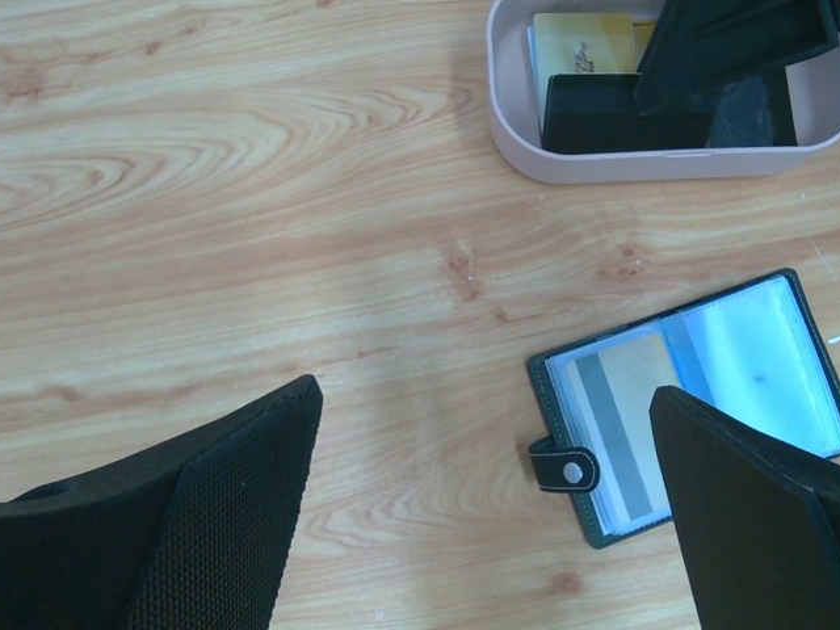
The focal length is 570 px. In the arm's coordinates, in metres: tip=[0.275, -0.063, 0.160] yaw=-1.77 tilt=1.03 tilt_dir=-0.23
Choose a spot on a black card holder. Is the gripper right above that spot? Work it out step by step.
Black card holder: at (566, 462)
Going straight down, the gripper lands at: (475, 400)
Error right in the picture: about 0.042 m
Error up in the picture: about -0.028 m
Picture right, in the arm's axes = (cos(yaw), sin(yaw)) = (cos(-1.77), sin(-1.77)) = (-0.198, -0.980)
Picture up, in the arm's axes = (-sin(yaw), cos(yaw)) = (0.980, -0.198)
Move = error right * picture right + error up * picture up = 0.042 * (-0.198, -0.980) + (-0.028) * (0.980, -0.198) = (-0.036, -0.036) m
Goal = tip + move = (0.275, -0.063) + (-0.036, -0.036) = (0.239, -0.099) m
Distance to move = sqrt((-0.036)^2 + (-0.036)^2) = 0.051 m
Lined up (within 0.02 m)? 0.051 >= 0.02, so no
